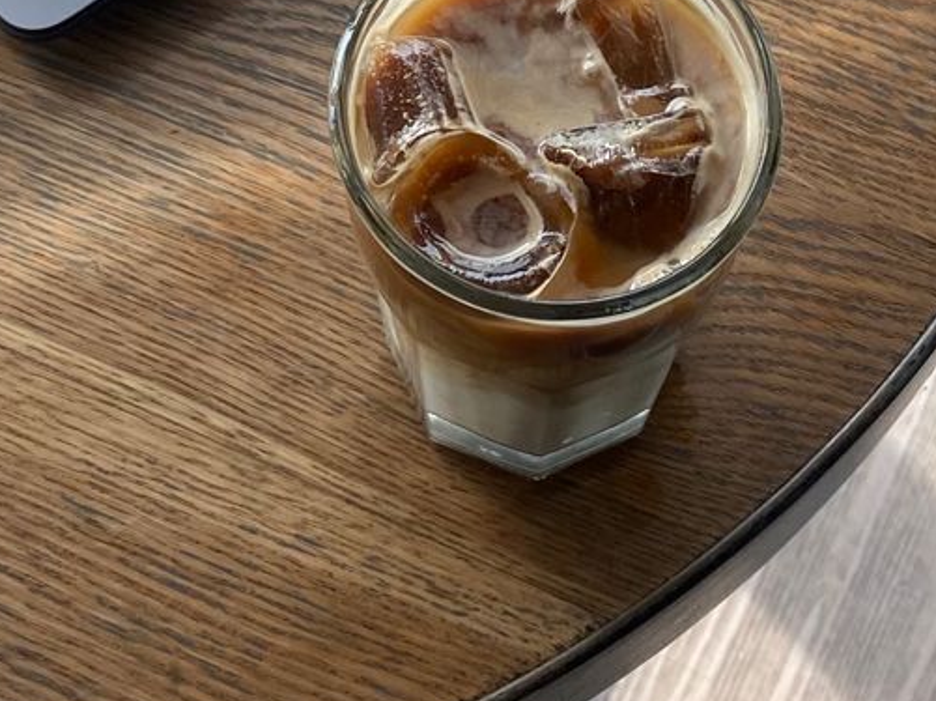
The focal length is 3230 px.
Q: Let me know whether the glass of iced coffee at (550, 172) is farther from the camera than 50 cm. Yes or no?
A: yes
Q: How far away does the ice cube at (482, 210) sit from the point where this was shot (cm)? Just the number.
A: 67.7
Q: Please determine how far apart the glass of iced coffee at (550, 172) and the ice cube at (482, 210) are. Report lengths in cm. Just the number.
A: 1.6
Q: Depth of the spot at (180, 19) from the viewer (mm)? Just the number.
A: 765
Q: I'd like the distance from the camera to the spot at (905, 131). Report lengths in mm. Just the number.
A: 764
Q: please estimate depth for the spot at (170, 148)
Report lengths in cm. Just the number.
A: 75.4
